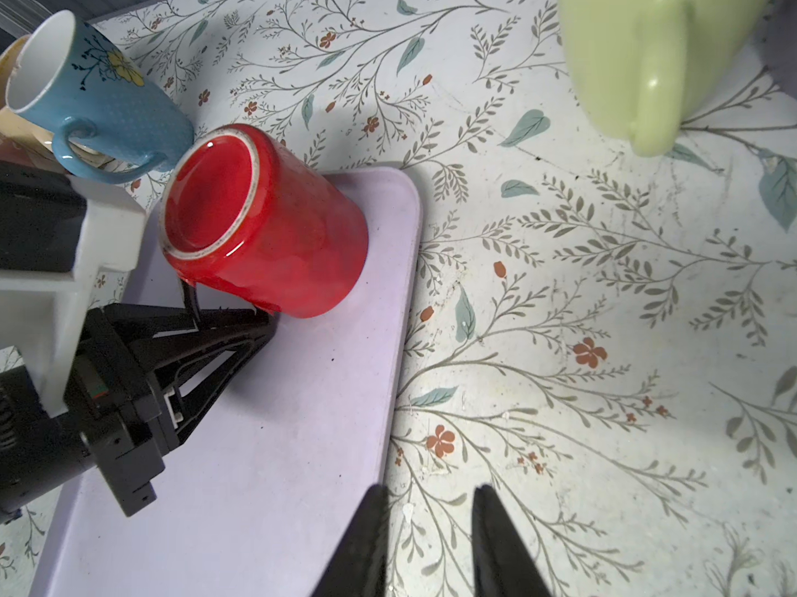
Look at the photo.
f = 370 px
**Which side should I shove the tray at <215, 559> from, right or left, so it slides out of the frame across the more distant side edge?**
left

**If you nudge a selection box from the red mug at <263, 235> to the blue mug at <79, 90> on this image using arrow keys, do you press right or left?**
left

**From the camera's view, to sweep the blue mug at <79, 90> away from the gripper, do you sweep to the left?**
yes

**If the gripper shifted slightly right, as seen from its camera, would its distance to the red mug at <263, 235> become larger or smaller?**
larger

